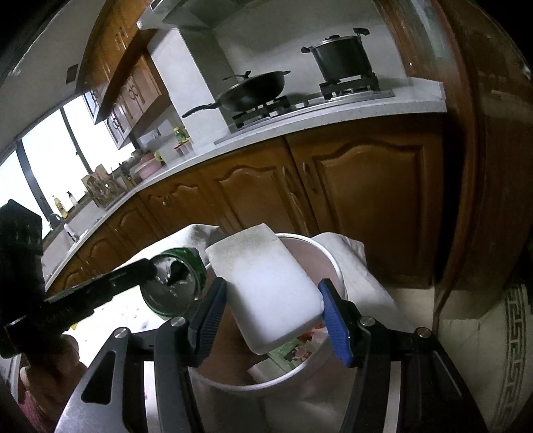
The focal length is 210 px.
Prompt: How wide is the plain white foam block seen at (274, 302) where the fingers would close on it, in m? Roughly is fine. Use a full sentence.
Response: In reality, the plain white foam block seen at (274, 302) is 0.05 meters wide.

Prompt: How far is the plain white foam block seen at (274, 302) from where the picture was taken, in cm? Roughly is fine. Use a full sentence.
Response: The camera is separated from the plain white foam block seen at (274, 302) by 10 centimeters.

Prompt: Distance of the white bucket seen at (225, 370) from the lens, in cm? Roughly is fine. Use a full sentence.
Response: From the lens, the white bucket seen at (225, 370) is about 21 centimeters away.

